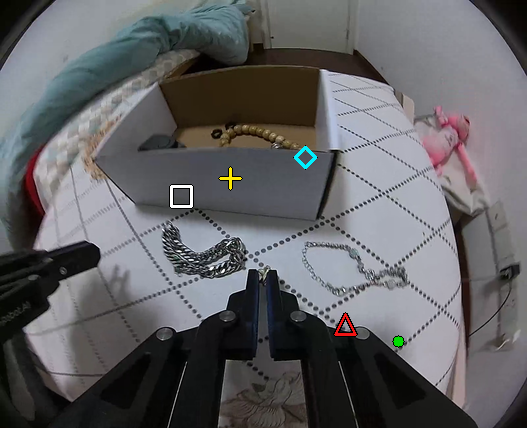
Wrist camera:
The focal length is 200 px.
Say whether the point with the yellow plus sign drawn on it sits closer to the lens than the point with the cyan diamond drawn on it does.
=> No
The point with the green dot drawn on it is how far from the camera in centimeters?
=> 10.1 cm
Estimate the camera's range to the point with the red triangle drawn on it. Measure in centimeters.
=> 11.3 cm
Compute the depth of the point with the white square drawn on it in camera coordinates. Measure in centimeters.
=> 14.7 cm
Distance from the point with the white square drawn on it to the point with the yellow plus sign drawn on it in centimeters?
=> 5.3 cm
